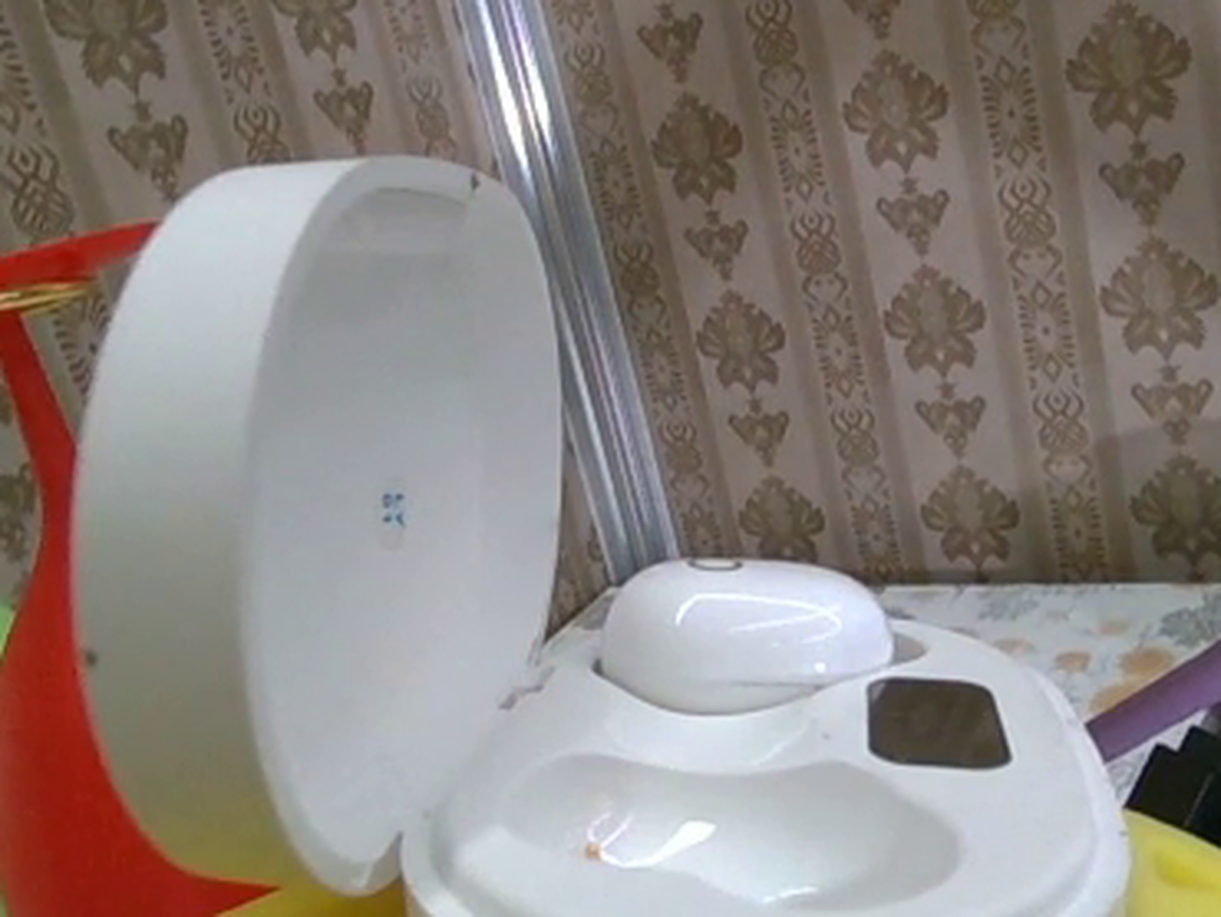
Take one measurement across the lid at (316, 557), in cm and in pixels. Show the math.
Real span ~ 3.5 cm
Opposite edges: (316, 163), (316, 879)
Span in the image = 879 - 163 = 716 px
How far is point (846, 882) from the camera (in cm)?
6.3
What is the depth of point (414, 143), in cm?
80.9
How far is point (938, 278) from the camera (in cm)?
81.0
